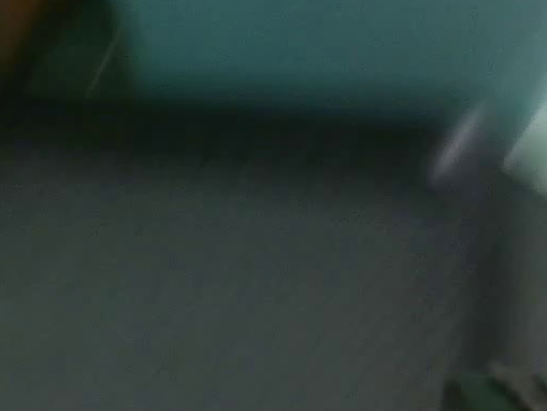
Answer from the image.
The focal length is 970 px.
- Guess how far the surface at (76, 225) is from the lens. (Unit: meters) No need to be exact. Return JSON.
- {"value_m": 0.36}
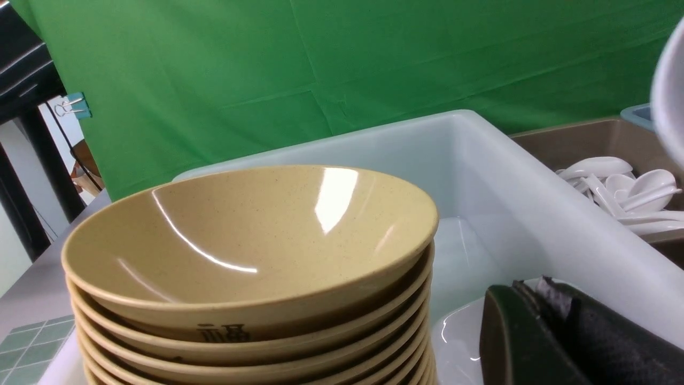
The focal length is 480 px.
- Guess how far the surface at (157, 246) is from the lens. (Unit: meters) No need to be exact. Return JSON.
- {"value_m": 0.33}
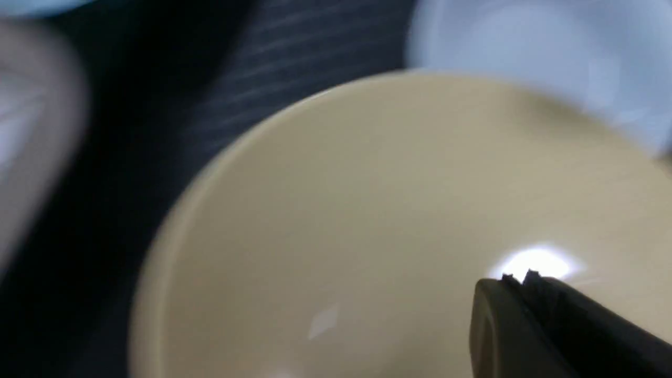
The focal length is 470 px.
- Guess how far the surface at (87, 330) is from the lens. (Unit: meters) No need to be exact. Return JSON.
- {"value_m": 0.23}
